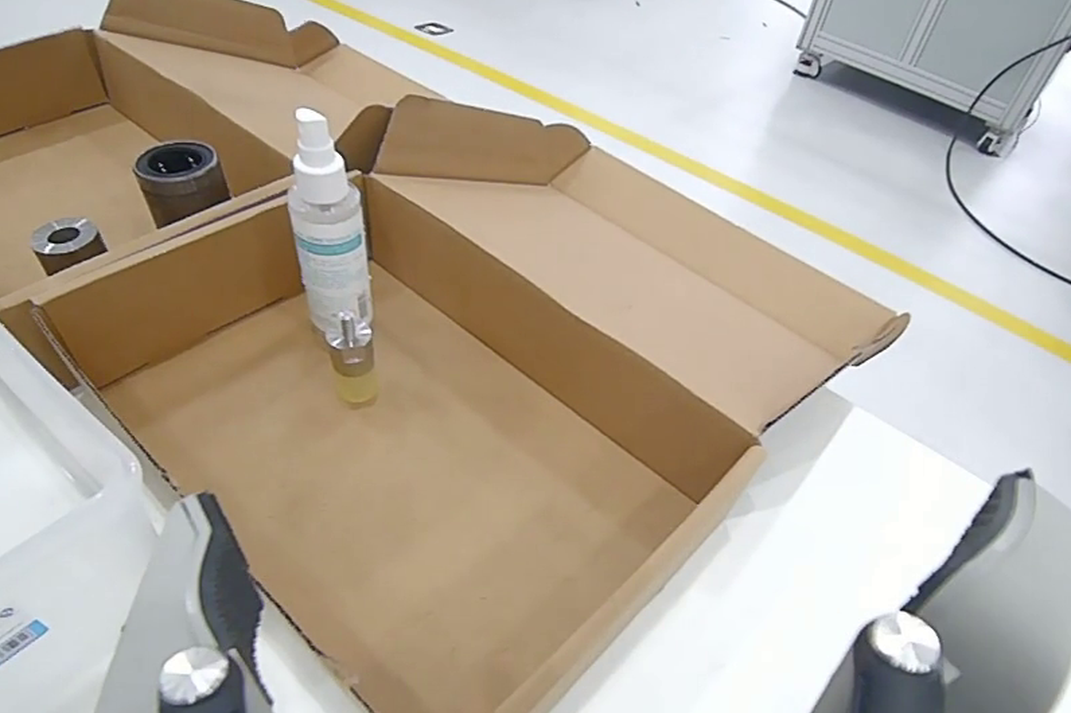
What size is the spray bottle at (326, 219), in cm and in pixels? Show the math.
Actual size: about 13.6 cm
Edge pixels: (312, 110), (346, 369)
Apparent size = sqrt((346 - 312)^2 + (369 - 110)^2) = 261 px
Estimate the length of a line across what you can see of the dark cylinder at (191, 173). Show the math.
Actual size: about 5.1 cm
Edge pixels: (143, 193), (219, 162)
Apparent size = sqrt((219 - 143)^2 + (193 - 162)^2) = 82 px
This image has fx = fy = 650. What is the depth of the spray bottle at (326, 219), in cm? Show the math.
Distance = focal length * actual size / apparent size = 650 * 13.6 / 261 = 33.9 cm
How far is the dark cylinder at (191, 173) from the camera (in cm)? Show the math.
Distance = focal length * actual size / apparent size = 650 * 5.1 / 82 = 40.4 cm
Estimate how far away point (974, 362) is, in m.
1.560
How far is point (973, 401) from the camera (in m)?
1.453
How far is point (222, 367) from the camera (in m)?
0.398
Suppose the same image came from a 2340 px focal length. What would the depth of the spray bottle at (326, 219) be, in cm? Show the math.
Distance = focal length * actual size / apparent size = 2340 * 13.6 / 261 = 121.9 cm
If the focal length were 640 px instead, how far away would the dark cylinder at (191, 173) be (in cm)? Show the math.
Distance = focal length * actual size / apparent size = 640 * 5.1 / 82 = 39.8 cm
